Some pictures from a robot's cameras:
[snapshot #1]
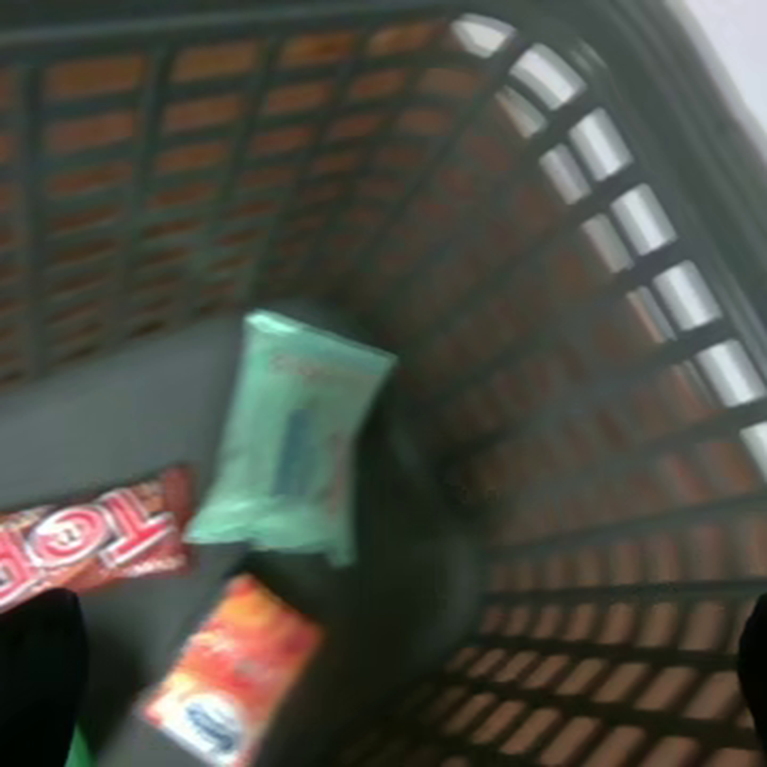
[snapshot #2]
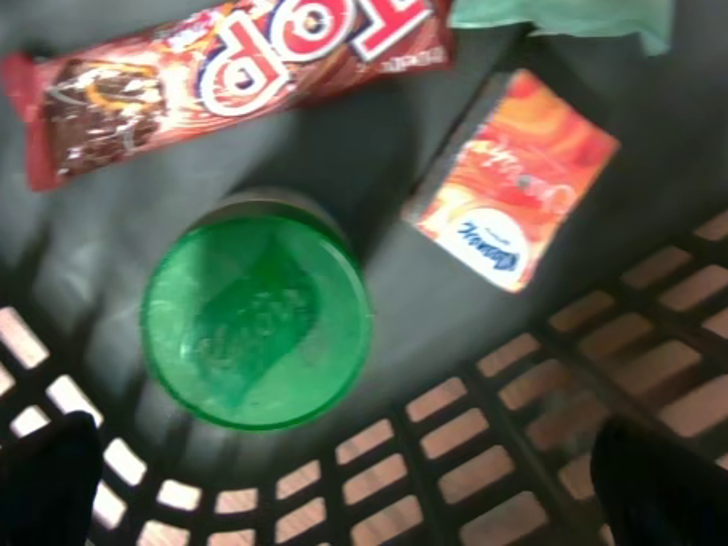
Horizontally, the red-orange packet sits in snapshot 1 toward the left.
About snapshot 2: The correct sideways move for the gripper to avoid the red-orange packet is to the left.
